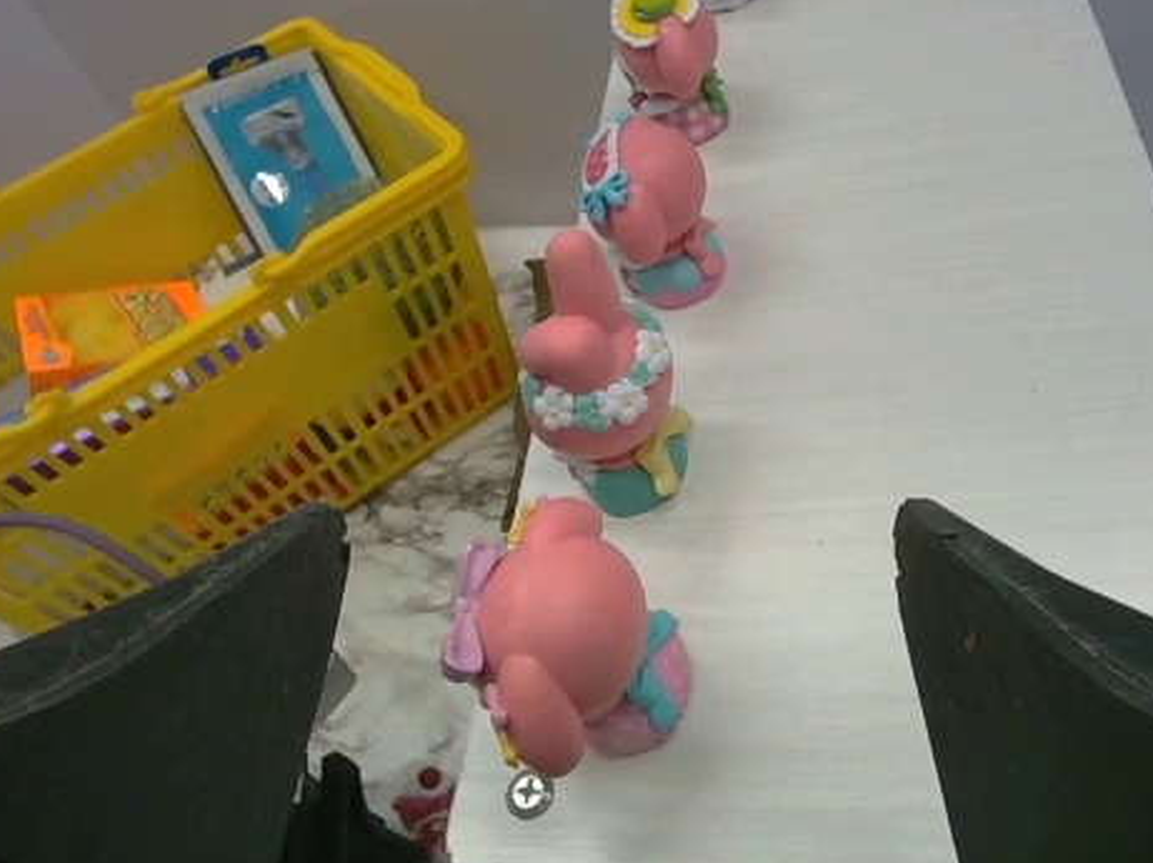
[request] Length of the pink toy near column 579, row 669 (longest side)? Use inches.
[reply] The span of the pink toy near column 579, row 669 along its longest direction is 2.4 in.
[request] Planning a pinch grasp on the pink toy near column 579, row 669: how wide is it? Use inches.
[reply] The pink toy near column 579, row 669 is approximately 1.5 in in width.
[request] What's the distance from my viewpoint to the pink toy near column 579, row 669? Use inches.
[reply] The camera sees the pink toy near column 579, row 669 at a depth of 7.8 in.
